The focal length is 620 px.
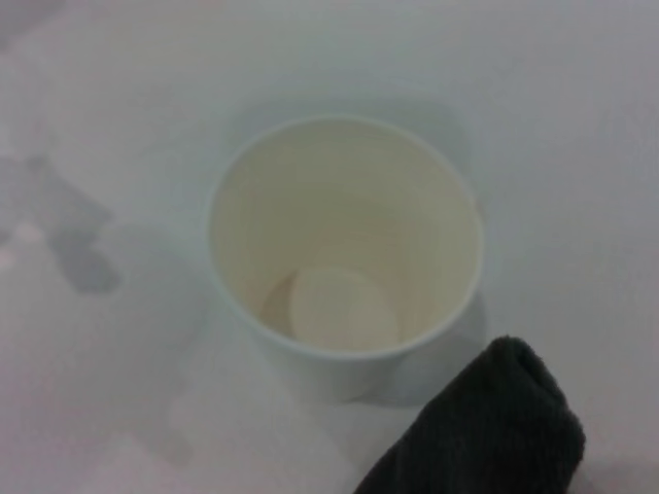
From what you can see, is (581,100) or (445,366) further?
(581,100)

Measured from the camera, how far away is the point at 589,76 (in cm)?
32.2

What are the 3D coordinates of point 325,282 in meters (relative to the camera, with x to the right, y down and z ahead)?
(-0.004, 0.014, 0.249)

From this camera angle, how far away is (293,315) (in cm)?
24.2

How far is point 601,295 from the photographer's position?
0.27 m

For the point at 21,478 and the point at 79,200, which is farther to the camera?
the point at 79,200

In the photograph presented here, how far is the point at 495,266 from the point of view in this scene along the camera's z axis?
26.8 centimetres

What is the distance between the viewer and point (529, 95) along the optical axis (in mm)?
314

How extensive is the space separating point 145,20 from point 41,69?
57 millimetres

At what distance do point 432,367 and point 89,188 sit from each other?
6.48 inches

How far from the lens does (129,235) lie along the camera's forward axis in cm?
26.3

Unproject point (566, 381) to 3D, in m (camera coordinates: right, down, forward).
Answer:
(0.090, 0.052, 0.246)

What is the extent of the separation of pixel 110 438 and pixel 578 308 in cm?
19.0

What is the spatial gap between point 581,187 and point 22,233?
0.24 metres

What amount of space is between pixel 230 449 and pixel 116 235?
102 millimetres

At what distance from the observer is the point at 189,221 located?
267mm

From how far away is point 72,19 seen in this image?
318 mm

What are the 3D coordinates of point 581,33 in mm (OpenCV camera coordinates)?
(130, -115, 336)

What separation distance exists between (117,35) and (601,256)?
0.831ft

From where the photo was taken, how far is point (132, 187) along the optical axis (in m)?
0.27
